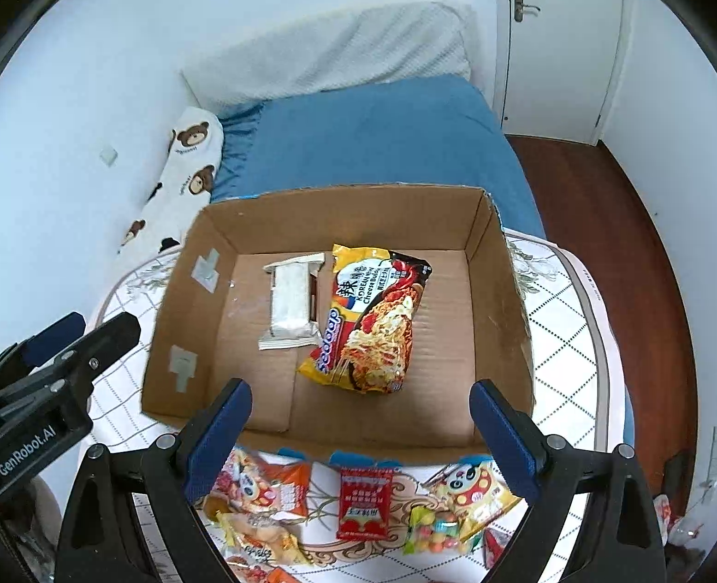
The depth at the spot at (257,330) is 33.5 cm.
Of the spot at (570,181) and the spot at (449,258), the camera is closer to the spot at (449,258).
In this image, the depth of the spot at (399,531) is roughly 23.2 cm.
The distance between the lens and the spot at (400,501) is 24.4 cm.
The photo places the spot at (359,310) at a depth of 29.8 cm.
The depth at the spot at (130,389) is 31.6 cm.
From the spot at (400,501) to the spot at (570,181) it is 185.2 cm.
